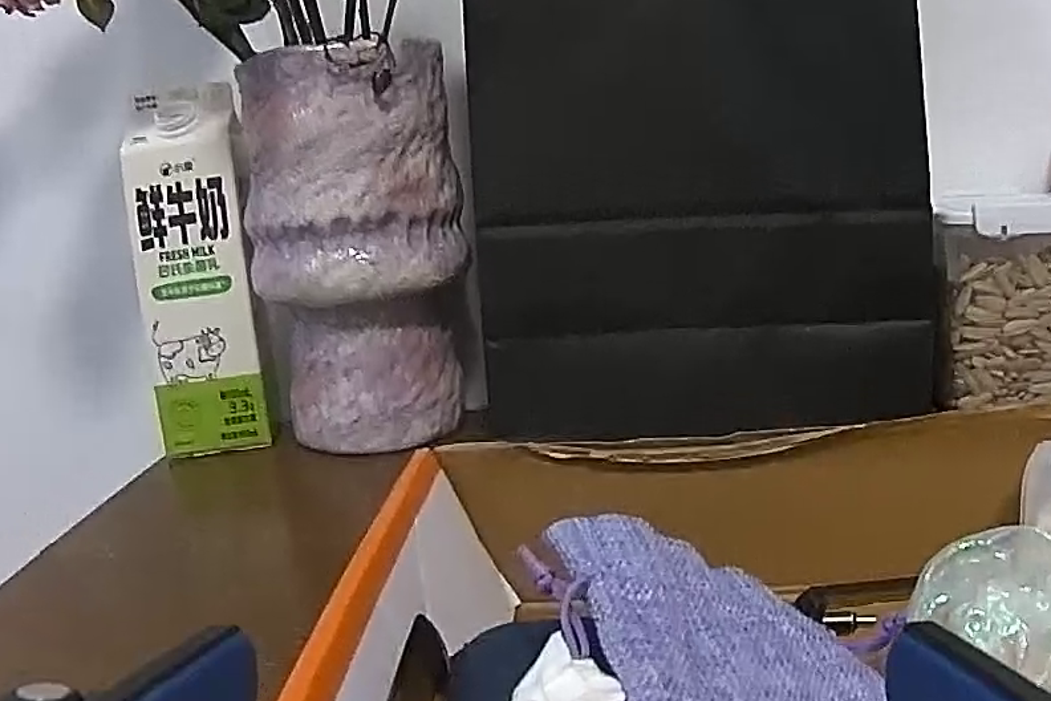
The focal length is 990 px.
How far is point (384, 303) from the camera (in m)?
0.569
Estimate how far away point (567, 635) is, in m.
0.212
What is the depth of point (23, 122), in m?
0.668
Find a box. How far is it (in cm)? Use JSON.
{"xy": [179, 195], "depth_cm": 57.3}
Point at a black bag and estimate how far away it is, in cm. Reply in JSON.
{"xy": [688, 52], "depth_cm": 52.0}
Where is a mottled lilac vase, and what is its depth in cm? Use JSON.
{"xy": [356, 190], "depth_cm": 53.7}
